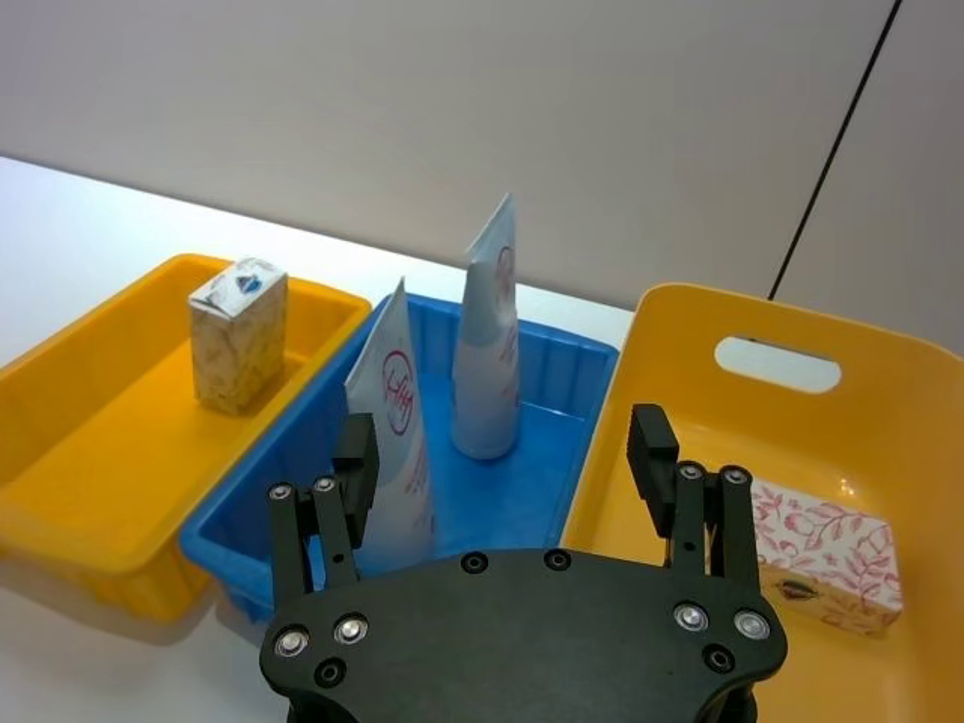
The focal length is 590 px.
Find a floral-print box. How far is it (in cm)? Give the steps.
Pixel: (827, 553)
Endpoints: (806, 616), (841, 505)
Size in pixels = sqrt((841 - 806)**2 + (616 - 505)**2) = 116 px
Actual size ~ 6.9 cm
Depth = focal length * actual size / size in pixels = 590 * 6.9 / 116 = 35.1 cm
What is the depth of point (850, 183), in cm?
44.9
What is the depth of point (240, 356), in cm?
38.4
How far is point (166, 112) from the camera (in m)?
0.623
